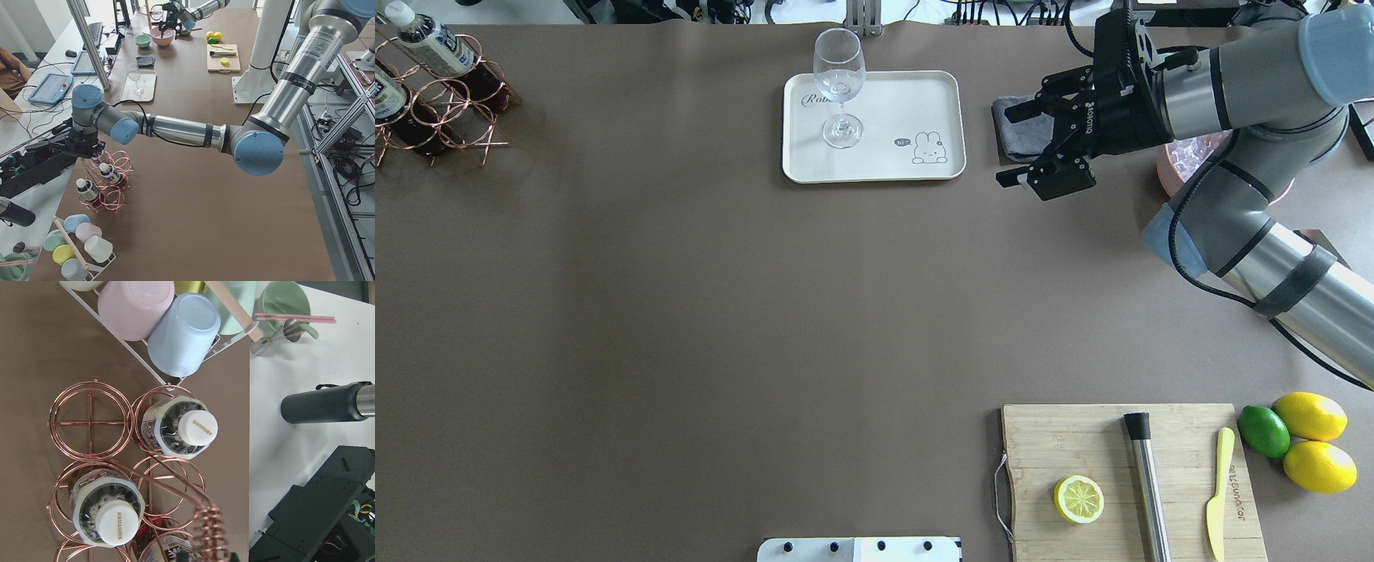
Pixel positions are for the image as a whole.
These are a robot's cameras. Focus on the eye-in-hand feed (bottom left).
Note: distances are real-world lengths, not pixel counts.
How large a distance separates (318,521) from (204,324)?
1.445ft

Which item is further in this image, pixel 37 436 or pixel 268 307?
pixel 268 307

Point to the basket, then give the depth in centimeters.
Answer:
(89, 421), 40.1 centimeters

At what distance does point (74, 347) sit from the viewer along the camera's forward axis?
1.301ft

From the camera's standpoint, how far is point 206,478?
46.7 centimetres

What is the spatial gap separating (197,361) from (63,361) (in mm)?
197

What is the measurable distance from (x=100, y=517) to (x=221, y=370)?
1.138 ft

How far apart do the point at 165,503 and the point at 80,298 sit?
13.17 inches

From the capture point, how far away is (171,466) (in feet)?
1.46

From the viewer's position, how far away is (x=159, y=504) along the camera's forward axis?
436 millimetres

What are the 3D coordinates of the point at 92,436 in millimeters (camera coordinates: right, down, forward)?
(-140, 19, 402)

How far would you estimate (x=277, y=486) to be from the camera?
644 mm

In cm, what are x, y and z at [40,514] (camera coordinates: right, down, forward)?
(-20.3, 12.6, 37.4)

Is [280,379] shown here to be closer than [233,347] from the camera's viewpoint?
No

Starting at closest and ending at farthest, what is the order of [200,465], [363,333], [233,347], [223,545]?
1. [223,545]
2. [200,465]
3. [233,347]
4. [363,333]

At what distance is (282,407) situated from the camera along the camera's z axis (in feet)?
2.14

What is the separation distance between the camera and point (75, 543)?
389 mm

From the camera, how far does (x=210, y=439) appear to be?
23.7cm

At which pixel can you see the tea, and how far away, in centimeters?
[198,427], 23.3 centimeters
